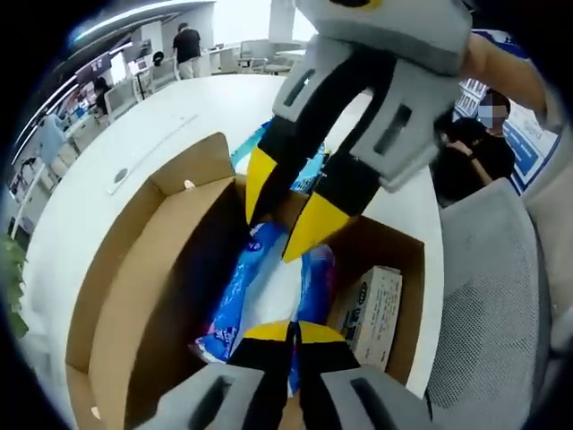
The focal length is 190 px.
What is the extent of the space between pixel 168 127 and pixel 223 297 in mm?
450

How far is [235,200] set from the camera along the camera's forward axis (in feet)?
0.46

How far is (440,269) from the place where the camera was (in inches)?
8.13

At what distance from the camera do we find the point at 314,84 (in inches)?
2.81

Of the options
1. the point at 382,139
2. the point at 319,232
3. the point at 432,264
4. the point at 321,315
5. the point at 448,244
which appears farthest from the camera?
the point at 448,244

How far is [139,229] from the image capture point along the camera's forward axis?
6.94 inches

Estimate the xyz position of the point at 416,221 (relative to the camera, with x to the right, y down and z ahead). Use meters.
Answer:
(0.183, -0.018, 0.242)

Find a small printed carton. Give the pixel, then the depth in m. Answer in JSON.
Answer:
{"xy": [372, 313], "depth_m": 0.114}

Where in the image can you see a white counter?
(135, 134)

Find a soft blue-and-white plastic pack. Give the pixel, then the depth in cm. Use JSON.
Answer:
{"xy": [260, 296], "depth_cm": 12.9}

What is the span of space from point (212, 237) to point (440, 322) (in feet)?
0.89

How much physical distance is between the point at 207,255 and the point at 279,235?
5.9 cm

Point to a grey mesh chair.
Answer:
(491, 296)

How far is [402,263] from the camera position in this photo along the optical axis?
135 mm

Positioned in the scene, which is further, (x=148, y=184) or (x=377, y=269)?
(x=148, y=184)

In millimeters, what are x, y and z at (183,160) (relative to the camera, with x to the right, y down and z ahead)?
(-110, -71, 150)

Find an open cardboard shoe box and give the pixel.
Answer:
(135,296)

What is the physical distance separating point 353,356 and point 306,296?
0.214ft

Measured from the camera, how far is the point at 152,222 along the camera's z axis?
0.17m

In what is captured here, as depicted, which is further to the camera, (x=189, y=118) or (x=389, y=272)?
(x=189, y=118)

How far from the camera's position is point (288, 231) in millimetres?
154

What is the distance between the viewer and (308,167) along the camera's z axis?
205 millimetres
